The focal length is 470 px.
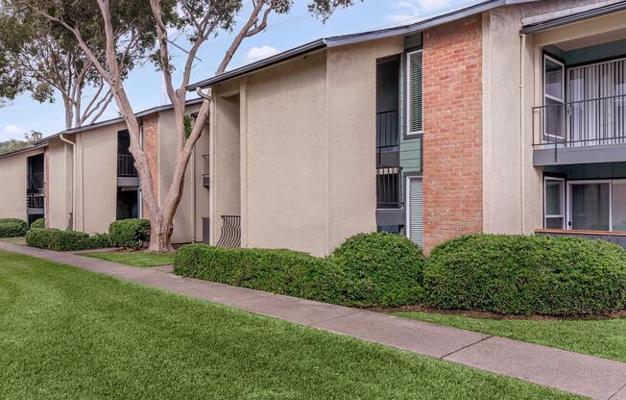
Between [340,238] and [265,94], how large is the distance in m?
4.15

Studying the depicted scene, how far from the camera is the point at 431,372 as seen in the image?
4629mm

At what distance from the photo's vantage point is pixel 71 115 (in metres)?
28.8

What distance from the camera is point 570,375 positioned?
15.0 feet

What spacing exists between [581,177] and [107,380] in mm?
10497

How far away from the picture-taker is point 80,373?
4715 millimetres

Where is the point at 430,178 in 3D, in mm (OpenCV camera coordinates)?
(2436, -447, 9633)

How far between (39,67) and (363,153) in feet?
80.4

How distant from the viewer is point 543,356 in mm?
5129

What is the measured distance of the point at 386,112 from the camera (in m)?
11.8

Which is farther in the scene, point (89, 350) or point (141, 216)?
point (141, 216)

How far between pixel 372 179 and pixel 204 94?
5.81m

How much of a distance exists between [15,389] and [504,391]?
4.49m

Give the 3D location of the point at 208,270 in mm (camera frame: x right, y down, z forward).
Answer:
(-2280, 1544, 10180)

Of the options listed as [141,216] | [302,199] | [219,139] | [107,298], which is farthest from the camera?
[141,216]

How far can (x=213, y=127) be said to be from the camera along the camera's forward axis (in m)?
12.9

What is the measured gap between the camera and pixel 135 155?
54.2ft

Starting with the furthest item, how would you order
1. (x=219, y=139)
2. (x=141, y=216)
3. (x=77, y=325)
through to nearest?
(x=141, y=216)
(x=219, y=139)
(x=77, y=325)

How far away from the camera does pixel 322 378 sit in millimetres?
4531

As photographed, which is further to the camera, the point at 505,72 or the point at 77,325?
the point at 505,72

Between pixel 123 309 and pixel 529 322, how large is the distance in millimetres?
6133

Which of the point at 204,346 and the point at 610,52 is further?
the point at 610,52

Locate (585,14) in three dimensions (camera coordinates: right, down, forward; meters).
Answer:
(4.98, -3.38, 8.51)
